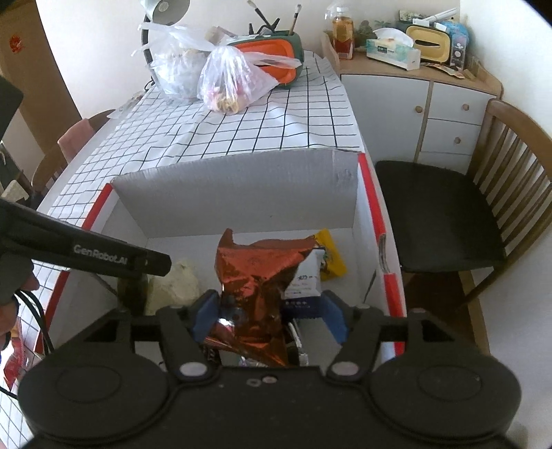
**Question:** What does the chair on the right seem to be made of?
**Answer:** It seems to have a brown wooden frame and a dark seat.

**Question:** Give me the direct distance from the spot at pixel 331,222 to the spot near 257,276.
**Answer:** Straight line: 7.1 inches.

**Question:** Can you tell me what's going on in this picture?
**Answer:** A dark gripper is at an open box with red edges holding several items, including a shiny reddish-brown package, beside a table with a white grid-patterned cover in a room with a wooden chair and a cabinet.

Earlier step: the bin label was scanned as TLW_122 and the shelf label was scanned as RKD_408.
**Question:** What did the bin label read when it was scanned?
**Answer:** The bin label read TLW_122.

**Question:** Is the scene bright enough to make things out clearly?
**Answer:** Yes, the scene is brightly and evenly lit, so most things are easy to make out.

